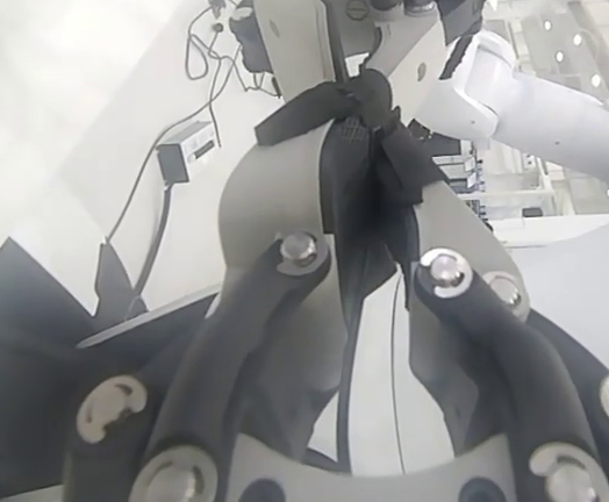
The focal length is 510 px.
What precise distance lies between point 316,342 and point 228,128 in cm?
212.6

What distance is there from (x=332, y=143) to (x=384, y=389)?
14.35 inches

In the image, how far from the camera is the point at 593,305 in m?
0.422

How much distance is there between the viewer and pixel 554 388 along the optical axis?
7.2 cm

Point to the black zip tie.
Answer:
(351, 109)

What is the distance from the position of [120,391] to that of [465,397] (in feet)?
0.169

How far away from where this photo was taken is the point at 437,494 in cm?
6.7

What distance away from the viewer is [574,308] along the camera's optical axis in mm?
427

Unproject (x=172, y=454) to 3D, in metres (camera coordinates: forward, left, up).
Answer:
(0.073, 0.015, -0.023)

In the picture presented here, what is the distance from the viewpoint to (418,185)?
0.112 meters

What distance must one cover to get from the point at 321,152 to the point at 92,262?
88.8 centimetres

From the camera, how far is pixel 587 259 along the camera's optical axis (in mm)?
452

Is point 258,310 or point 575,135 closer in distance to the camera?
point 258,310

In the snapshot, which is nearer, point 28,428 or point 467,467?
point 467,467

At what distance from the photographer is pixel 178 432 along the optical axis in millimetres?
75

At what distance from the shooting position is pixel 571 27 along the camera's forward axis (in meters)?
5.501

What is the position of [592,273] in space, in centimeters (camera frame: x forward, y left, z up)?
(43.9, -25.8, -1.9)

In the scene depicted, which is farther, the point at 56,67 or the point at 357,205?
the point at 56,67
